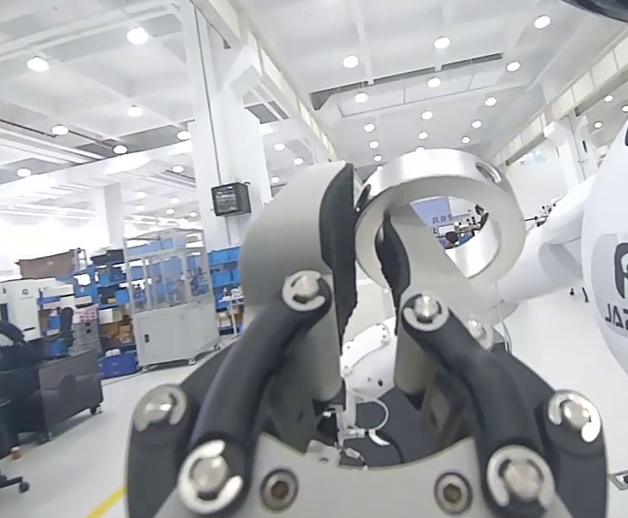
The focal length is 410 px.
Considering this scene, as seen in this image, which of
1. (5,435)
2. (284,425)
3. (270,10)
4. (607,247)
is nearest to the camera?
(284,425)

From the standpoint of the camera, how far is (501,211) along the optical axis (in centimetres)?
11.5

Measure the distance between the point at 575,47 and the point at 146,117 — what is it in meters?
7.620

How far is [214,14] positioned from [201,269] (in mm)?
3489

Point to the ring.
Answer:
(443, 226)

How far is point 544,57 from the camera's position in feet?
22.452

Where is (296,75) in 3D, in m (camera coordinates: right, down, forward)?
(-0.357, -3.382, 7.343)

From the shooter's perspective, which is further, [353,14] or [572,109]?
[572,109]

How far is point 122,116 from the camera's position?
23.103 feet

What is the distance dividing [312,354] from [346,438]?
530 mm

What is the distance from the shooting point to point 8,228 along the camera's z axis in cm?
722.4

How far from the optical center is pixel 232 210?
19.914 feet

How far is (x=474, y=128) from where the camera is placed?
809.2 cm

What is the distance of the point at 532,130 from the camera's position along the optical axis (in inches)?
300.71

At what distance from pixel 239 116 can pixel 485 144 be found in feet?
16.838

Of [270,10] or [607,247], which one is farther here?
[270,10]

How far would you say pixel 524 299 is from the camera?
0.569 metres

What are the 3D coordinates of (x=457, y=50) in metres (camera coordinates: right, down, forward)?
(2.567, -3.756, 6.790)
